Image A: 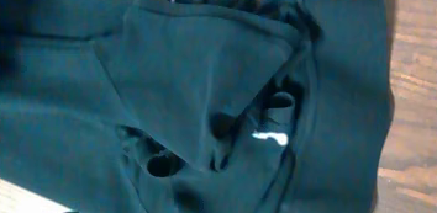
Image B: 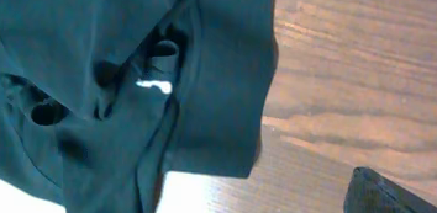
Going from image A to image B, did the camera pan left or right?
right
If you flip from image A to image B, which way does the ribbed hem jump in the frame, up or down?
up
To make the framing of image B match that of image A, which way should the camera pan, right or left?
left
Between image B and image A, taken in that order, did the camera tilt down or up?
up
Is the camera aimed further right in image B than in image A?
yes
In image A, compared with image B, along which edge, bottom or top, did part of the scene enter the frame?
top
